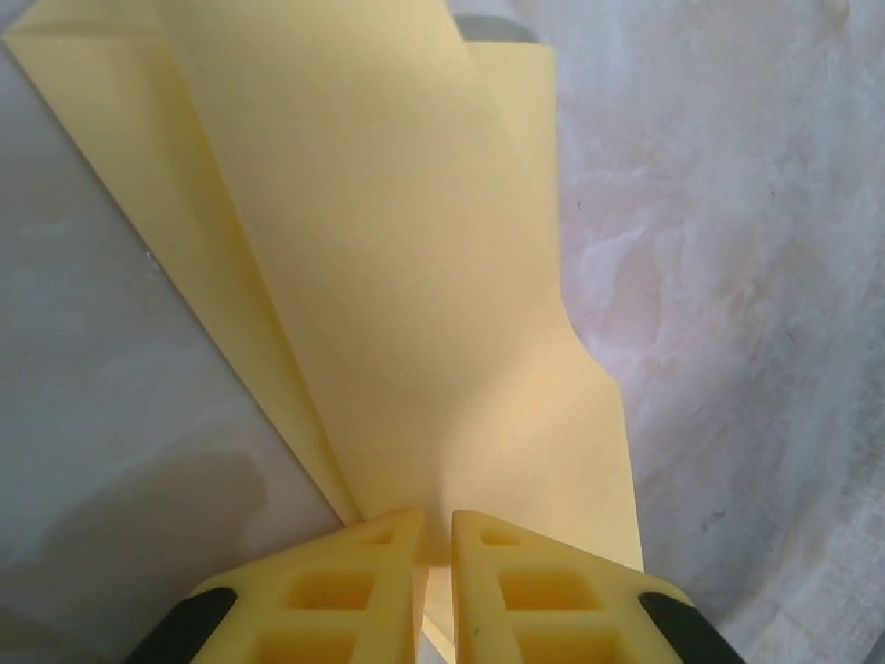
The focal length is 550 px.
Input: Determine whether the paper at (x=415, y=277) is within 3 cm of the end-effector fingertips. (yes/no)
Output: no
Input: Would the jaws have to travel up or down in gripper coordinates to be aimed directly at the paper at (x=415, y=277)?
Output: up
